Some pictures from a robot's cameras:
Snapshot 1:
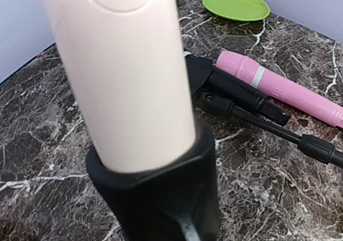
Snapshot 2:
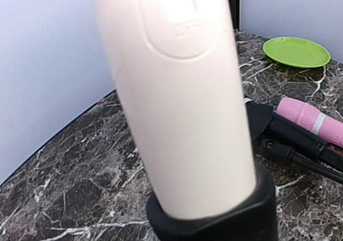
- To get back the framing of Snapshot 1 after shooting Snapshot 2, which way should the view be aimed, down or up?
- down
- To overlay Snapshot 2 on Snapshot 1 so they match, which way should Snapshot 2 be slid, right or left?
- left
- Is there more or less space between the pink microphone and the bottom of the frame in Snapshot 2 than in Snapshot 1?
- less
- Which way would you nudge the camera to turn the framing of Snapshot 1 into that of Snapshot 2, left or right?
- left
